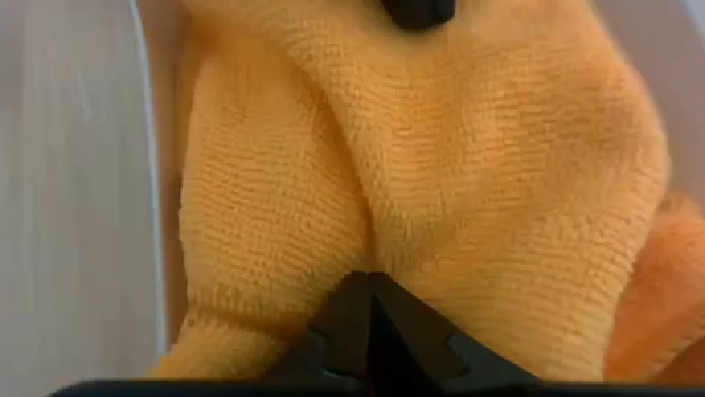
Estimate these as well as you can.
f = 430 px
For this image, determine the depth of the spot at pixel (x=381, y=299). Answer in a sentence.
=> The camera depth at the spot at pixel (x=381, y=299) is 8.7 centimeters.
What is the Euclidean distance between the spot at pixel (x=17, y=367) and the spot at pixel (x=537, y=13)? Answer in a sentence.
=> From the spot at pixel (x=17, y=367) to the spot at pixel (x=537, y=13) it is 18.2 centimeters.
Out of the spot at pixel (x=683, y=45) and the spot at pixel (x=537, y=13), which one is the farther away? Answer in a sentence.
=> Seen from the camera, of the spot at pixel (x=683, y=45) and the spot at pixel (x=537, y=13) the further one is the spot at pixel (x=683, y=45).
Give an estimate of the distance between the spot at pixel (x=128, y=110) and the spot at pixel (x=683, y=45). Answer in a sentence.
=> Measured in 3D, the distance from the spot at pixel (x=128, y=110) to the spot at pixel (x=683, y=45) is 26.1 centimeters.
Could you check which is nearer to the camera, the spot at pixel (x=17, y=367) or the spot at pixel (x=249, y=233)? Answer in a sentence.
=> Checking the spot at pixel (x=17, y=367) against the spot at pixel (x=249, y=233), the one with less depth is the spot at pixel (x=249, y=233).
